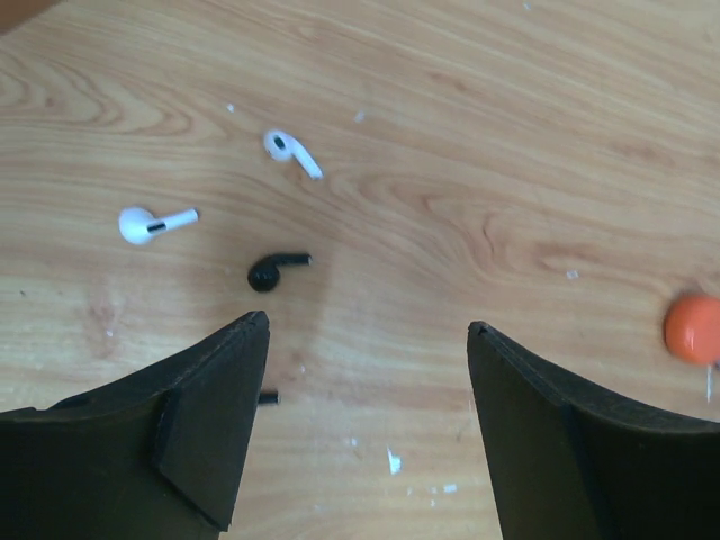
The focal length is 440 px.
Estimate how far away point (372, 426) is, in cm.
24.2
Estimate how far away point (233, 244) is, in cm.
21.4
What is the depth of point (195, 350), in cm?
11.0
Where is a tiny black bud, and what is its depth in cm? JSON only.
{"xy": [272, 271], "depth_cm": 21.2}
